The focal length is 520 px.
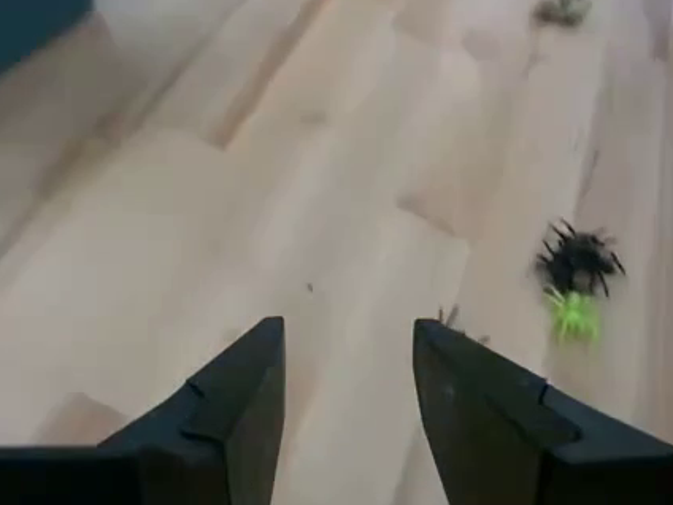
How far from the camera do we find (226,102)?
0.870 ft

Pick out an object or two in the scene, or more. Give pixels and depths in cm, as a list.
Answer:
- black spider (581, 258): 26.3 cm

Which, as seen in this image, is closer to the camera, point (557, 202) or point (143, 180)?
point (143, 180)

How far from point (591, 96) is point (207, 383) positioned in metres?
0.33

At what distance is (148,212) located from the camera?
0.748 feet

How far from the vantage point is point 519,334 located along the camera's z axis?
23.9 cm

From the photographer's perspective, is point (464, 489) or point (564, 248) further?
point (564, 248)

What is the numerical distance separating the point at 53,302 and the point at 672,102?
375 millimetres

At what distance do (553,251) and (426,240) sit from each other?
0.07 m

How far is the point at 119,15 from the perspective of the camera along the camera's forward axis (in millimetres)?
277

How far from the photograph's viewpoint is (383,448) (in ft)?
0.67

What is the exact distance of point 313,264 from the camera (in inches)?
9.19

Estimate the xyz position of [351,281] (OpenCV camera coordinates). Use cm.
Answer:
(0.6, 1.3, 23.4)

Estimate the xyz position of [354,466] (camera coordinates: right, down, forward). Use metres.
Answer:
(0.007, 0.082, 0.199)

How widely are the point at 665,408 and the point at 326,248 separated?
0.552 feet

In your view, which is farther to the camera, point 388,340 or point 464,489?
point 388,340

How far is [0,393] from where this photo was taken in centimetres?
18.2

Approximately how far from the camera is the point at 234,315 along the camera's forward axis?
0.705 ft
